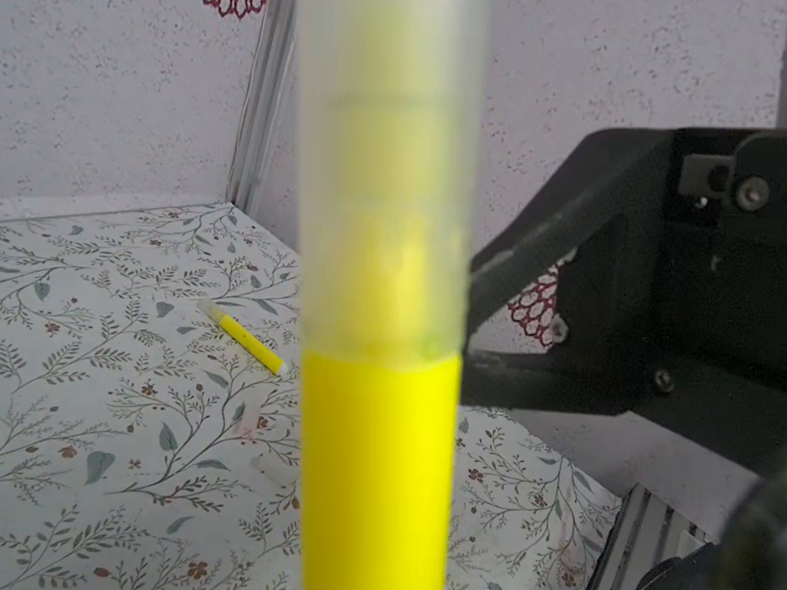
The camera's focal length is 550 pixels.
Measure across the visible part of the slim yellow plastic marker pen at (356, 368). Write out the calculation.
Real span ~ 1.5 cm
Edge pixels: (301, 368), (459, 368)
Span in the image = 459 - 301 = 158 px
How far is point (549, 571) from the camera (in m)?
0.521
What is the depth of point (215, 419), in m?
0.515
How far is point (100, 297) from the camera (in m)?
0.587
